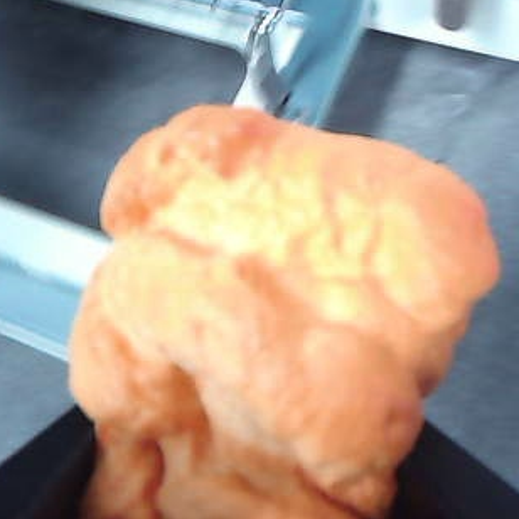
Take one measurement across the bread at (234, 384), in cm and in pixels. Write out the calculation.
True span ≈ 4.4 cm
Opposite edges: (70, 347), (420, 427)
Span in pixels = √((420 - 70)² + (427 - 347)²) = 359 px
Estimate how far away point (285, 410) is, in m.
0.081
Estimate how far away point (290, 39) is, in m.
0.290
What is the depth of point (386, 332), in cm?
8.8
